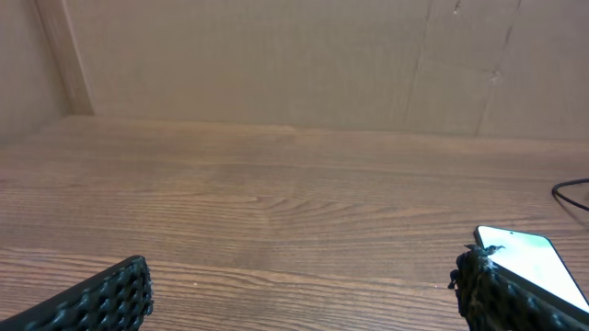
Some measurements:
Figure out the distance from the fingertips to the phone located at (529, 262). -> 327 mm
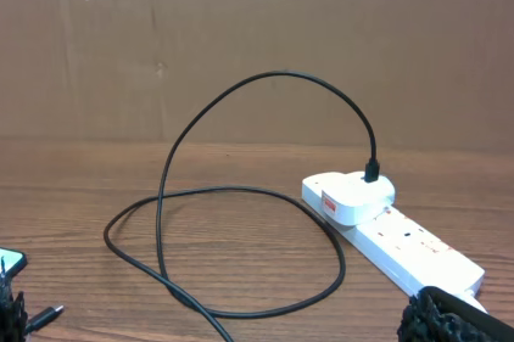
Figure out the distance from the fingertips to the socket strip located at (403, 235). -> 326 mm
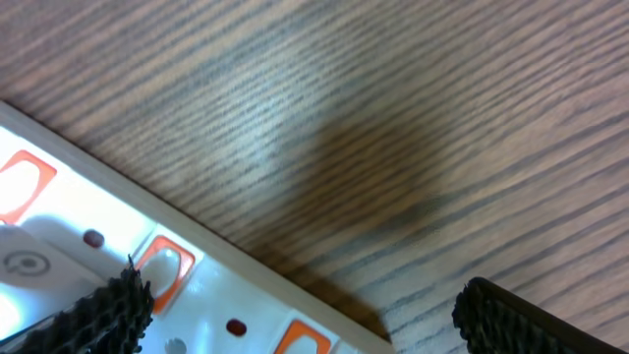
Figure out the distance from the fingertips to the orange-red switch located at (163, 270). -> 49 mm
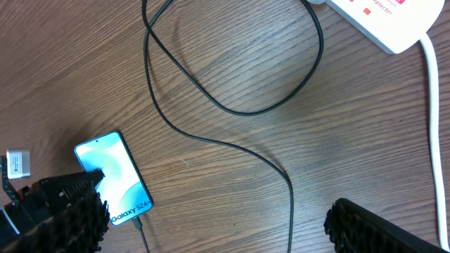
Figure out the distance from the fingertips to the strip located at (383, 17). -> 269 mm
